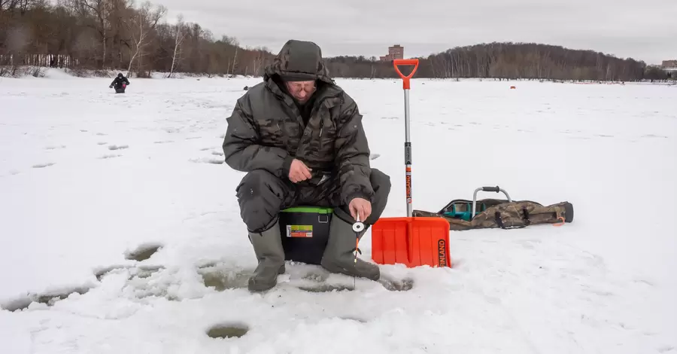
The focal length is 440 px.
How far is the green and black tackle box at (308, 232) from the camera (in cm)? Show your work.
Opposite edges: (306, 206), (306, 263)
Actual size ≈ 31.7 cm
Apparent size = 263 - 206 = 57 px
Distance = focal length · actual size / apparent size = 440 · 31.7 / 57 = 244.7 cm
